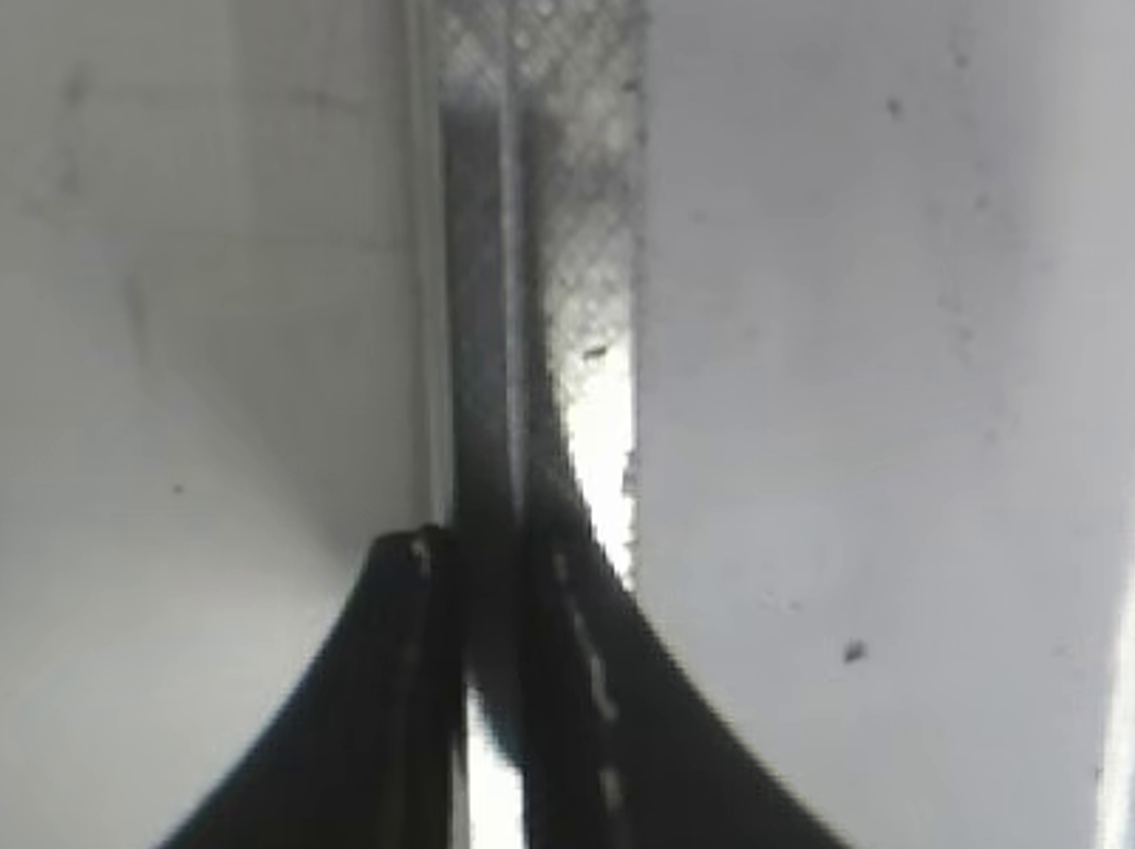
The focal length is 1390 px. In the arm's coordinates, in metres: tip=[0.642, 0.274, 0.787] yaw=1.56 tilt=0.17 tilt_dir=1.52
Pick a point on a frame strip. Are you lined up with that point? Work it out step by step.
Frame strip: at (553, 63)
Where the gripper would land: (442, 563)
Error right in the image ≈ 0.006 m
Error up in the image ≈ 0.050 m
Image right, in the arm's axes = (cos(yaw), sin(yaw)) = (cos(1.56), sin(1.56)) = (0.011, 1.000)
Image up, in the arm's axes = (-sin(yaw), cos(yaw)) = (-1.000, 0.011)
Move = error right × image right + error up × image up = 0.006 × (0.011, 1.000) + 0.050 × (-1.000, 0.011) = (-0.050, 0.007) m
New position = tip + move = (0.642, 0.274) + (-0.050, 0.007) = (0.592, 0.281) m
Length of the move = √((-0.050)² + 0.007²) = 0.050 m
Lined up (within 0.02 m)? 0.050 ≥ 0.02, so no
